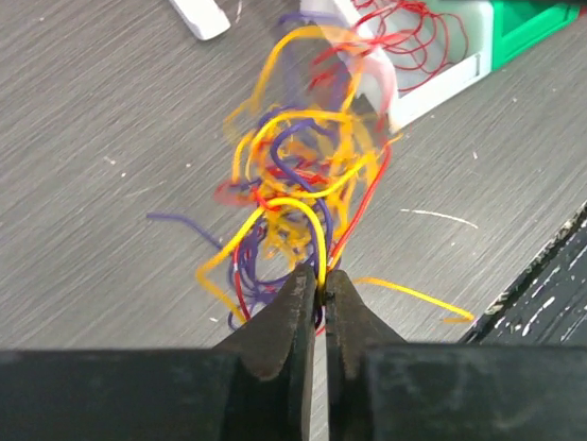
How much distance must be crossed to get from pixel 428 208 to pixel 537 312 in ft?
0.485

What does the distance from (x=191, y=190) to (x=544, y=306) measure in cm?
35.3

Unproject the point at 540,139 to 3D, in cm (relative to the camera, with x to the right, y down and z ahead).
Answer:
(25.8, -8.4, 45.9)

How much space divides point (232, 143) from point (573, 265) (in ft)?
1.169

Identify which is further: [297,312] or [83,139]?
[83,139]

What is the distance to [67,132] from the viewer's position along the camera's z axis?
0.414m

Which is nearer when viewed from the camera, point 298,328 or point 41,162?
point 298,328

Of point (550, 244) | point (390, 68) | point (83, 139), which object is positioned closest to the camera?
point (390, 68)

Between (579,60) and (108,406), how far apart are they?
0.583m

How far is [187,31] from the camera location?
43.9 centimetres

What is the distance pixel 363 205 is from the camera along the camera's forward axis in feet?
1.398

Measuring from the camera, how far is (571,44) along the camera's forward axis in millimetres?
480

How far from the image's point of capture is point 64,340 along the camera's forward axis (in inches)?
15.30

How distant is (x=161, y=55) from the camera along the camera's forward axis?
1.420 ft

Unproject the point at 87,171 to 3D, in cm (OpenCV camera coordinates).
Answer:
(-17.8, -4.3, 41.1)

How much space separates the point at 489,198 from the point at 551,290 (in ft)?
0.359

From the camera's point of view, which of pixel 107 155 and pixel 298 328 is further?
pixel 107 155

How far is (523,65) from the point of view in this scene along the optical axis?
0.470m

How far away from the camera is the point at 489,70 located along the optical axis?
43.0cm

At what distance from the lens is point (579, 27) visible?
485 mm

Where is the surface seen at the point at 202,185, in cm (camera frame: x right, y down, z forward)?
(-8.1, -3.1, 41.8)

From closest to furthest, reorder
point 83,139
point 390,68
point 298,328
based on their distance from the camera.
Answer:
point 298,328 < point 390,68 < point 83,139

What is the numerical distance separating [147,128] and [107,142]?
0.118ft
